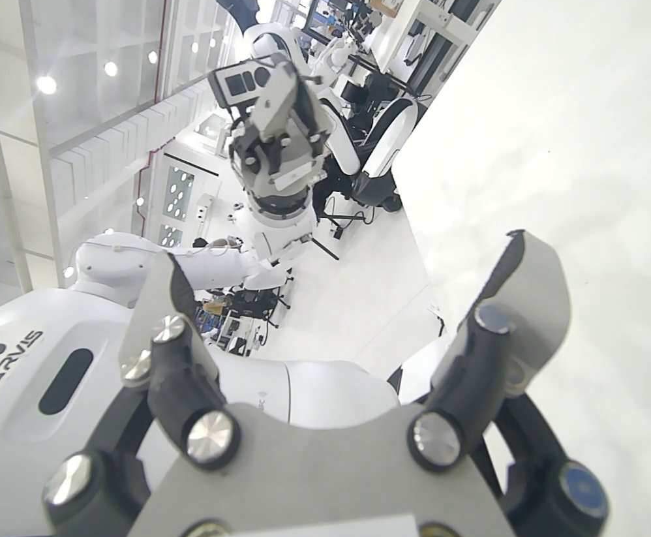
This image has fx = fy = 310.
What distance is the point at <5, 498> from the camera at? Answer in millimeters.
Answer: The depth is 287 millimeters.
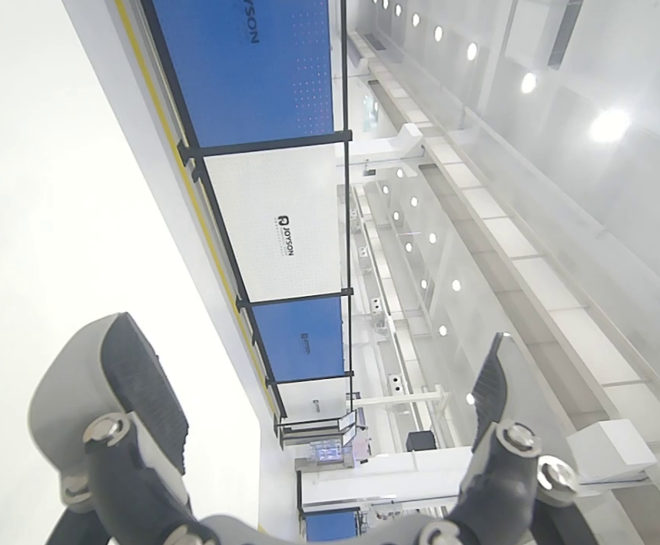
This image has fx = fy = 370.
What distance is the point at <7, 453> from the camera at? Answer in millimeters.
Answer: The depth is 201 millimeters.
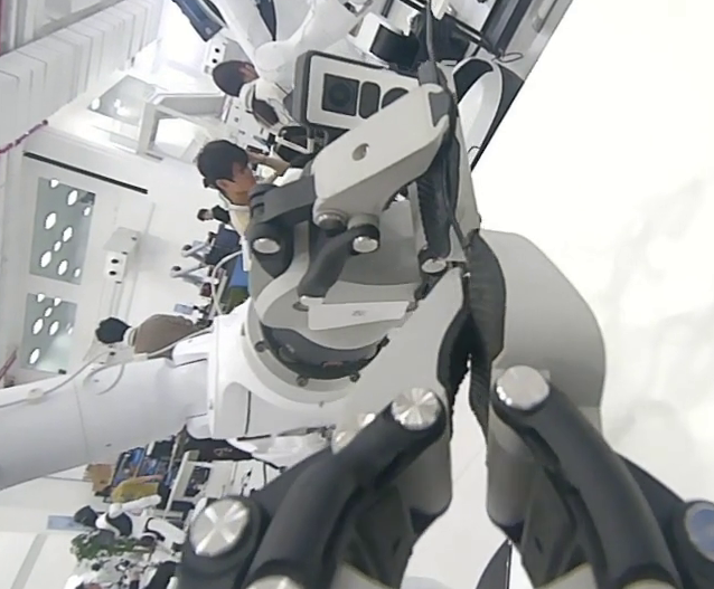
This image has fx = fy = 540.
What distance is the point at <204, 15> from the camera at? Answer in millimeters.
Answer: The depth is 1558 millimeters.
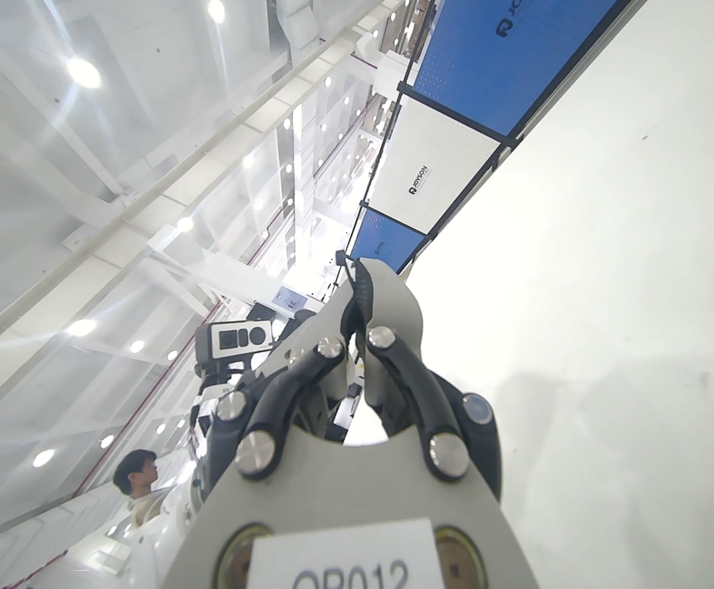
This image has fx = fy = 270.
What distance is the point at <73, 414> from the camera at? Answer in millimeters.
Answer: The depth is 4891 millimeters.
